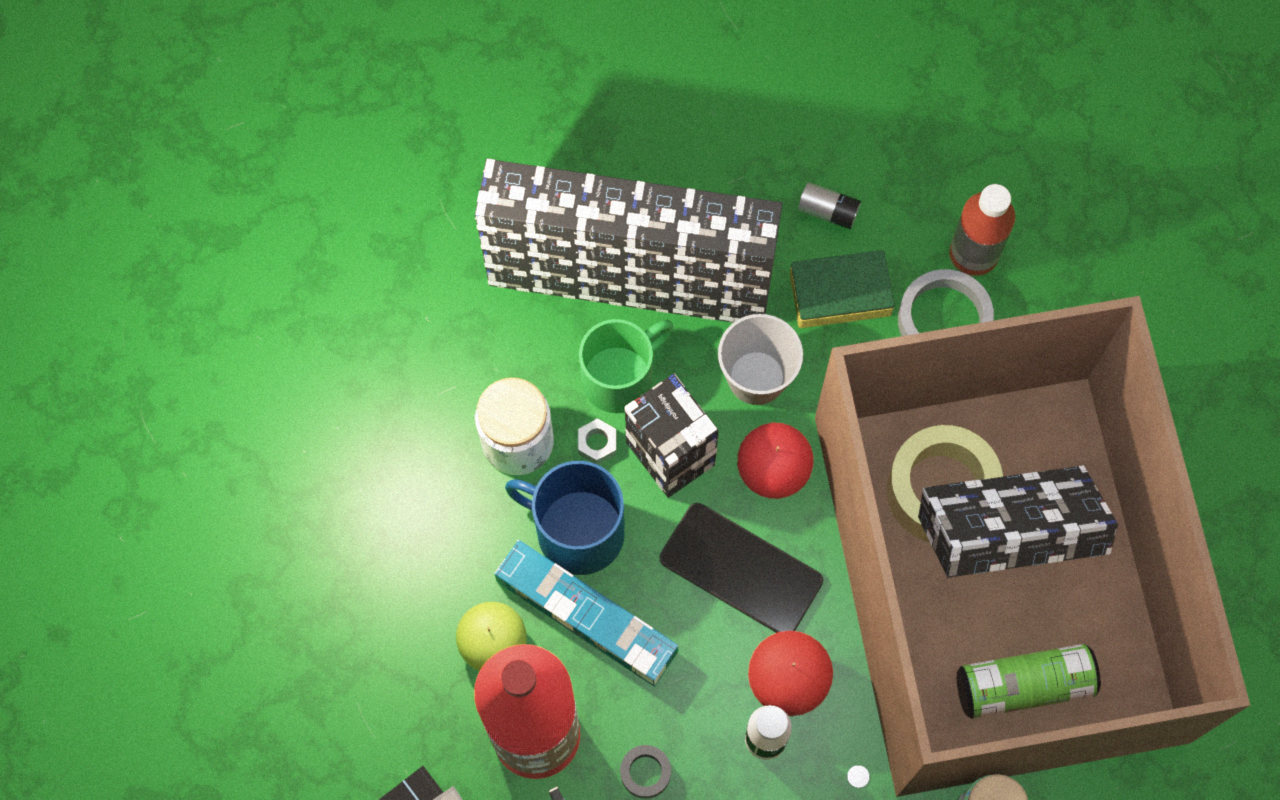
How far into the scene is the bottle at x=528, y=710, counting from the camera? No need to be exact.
approx. 1.8 metres
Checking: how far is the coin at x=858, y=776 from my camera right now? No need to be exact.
approx. 2.1 metres
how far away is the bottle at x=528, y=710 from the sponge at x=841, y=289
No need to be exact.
approx. 0.6 metres
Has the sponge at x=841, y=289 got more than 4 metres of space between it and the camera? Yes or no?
no
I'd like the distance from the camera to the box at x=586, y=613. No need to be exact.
approx. 2.1 metres
